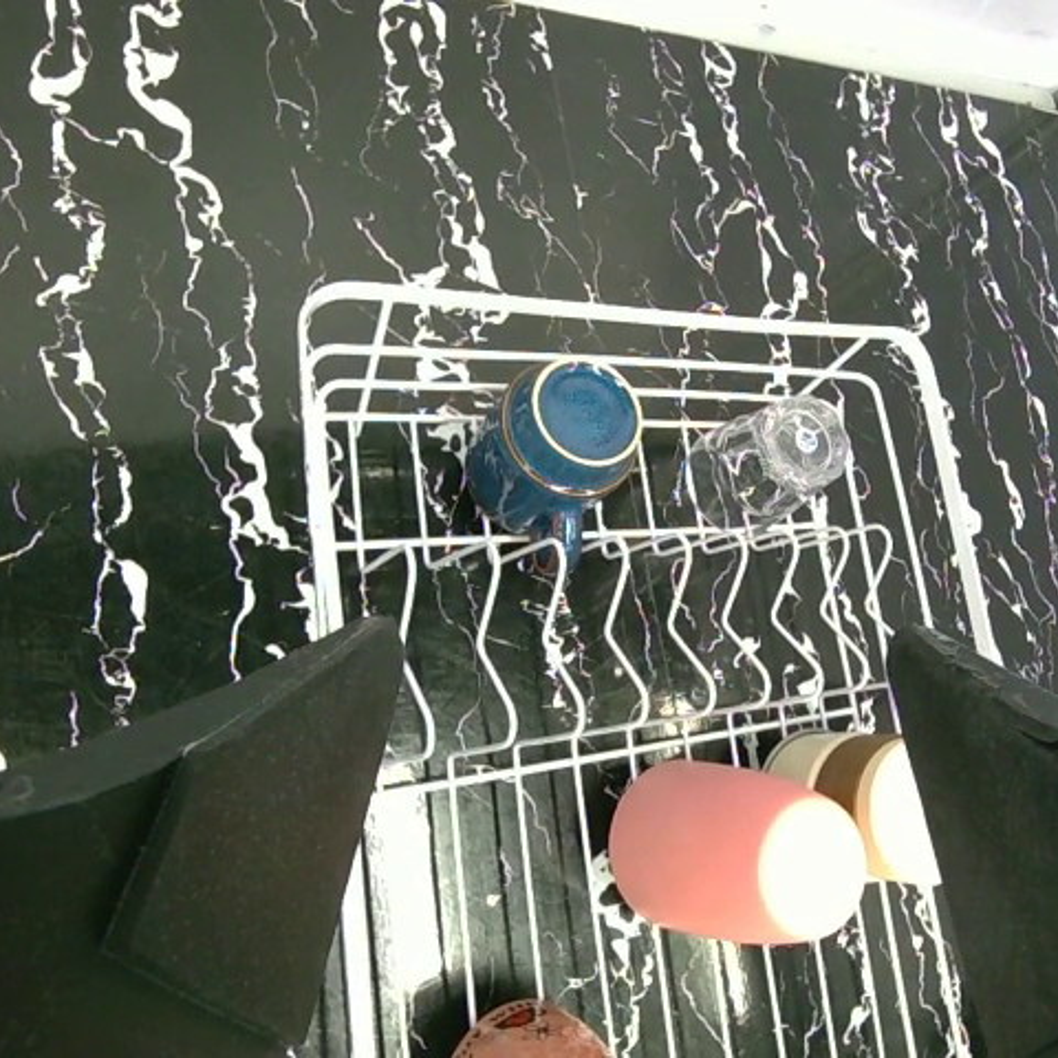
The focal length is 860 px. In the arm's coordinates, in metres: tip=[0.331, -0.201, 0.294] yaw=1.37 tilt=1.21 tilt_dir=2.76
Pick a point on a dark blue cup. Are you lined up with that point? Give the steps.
Dark blue cup: at (558, 437)
Where the gripper would land if it went straight down: (373, 740)
Gap right in the picture ≈ 0.043 m
Gap up in the picture ≈ 0.117 m
Picture right, in the arm's axes = (cos(yaw), sin(yaw)) = (cos(1.37), sin(1.37)) = (0.199, 0.980)
Picture up, in the arm's axes = (-sin(yaw), cos(yaw)) = (-0.980, 0.199)
Move = gap right · picture right + gap up · picture up = 0.043 · (0.199, 0.980) + 0.117 · (-0.980, 0.199) = (-0.106, 0.065) m
New position = tip + move = (0.331, -0.201) + (-0.106, 0.065) = (0.225, -0.136) m
Distance to move = √((-0.106)² + 0.065²) = 0.124 m
Lined up (within 0.02 m)? 0.124 ≥ 0.02, so no
